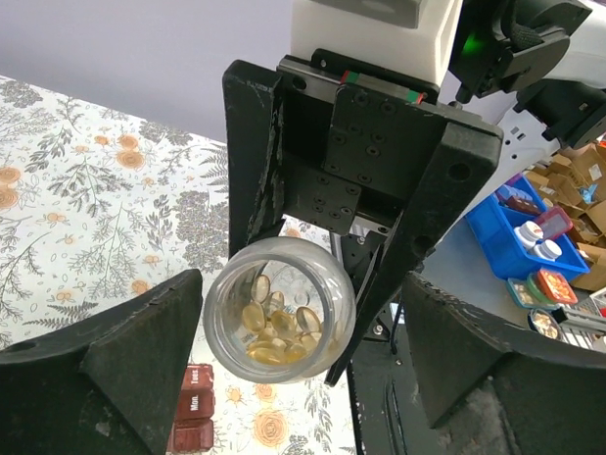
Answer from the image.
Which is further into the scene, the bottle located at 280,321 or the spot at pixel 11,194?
the spot at pixel 11,194
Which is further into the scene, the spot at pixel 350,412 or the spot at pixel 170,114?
the spot at pixel 170,114
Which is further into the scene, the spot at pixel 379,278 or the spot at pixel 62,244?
the spot at pixel 62,244
